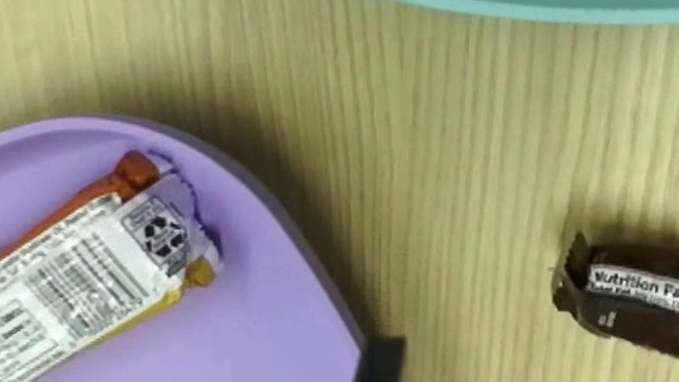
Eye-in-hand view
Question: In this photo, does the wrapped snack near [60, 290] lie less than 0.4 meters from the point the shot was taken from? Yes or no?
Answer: yes

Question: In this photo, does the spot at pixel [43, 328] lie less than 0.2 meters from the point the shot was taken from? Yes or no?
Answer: no

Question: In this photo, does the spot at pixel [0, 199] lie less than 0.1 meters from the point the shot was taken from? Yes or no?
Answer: no

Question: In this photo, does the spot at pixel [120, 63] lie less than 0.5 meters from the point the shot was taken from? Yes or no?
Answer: yes

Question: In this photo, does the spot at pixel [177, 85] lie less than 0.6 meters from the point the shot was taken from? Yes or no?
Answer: yes

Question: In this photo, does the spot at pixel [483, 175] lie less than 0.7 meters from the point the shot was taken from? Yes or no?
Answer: yes

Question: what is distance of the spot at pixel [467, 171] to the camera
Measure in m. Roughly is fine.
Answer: approx. 0.28 meters

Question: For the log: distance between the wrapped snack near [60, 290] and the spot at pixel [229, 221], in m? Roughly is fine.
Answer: approx. 0.05 meters

